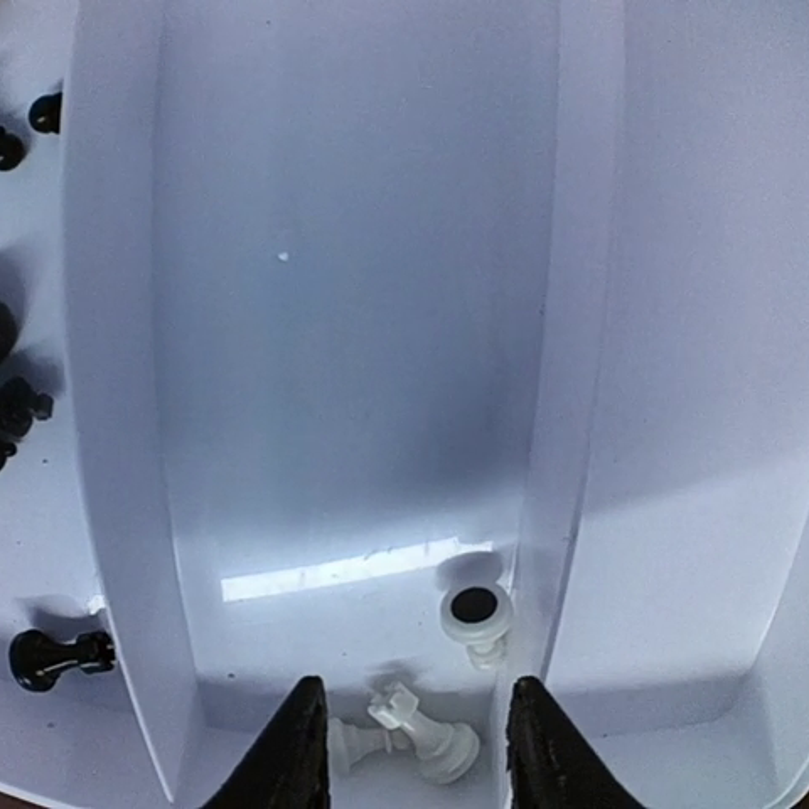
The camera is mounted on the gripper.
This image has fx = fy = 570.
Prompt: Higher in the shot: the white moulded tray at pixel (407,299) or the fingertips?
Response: The white moulded tray at pixel (407,299) is higher in the shot.

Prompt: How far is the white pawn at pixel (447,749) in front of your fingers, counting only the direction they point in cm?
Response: Something like 1.8 centimetres.

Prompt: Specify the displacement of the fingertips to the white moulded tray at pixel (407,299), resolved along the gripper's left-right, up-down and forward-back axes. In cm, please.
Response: The fingertips need to go 0.2 centimetres to the left, 6.2 centimetres up and 4.3 centimetres forward.

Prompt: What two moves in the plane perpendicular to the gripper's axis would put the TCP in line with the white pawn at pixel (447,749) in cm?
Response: Move the gripper 0.8 centimetres to the right and 4.4 centimetres down.

